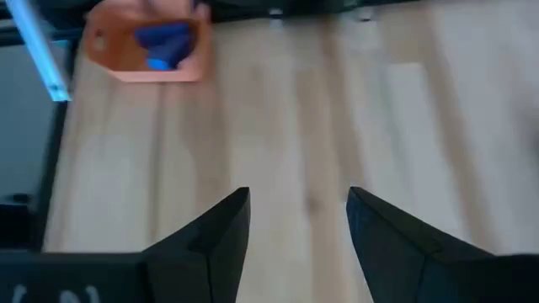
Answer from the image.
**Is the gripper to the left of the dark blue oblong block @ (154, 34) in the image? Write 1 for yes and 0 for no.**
0

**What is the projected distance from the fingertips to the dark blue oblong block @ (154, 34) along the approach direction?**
approximately 35.8 centimeters

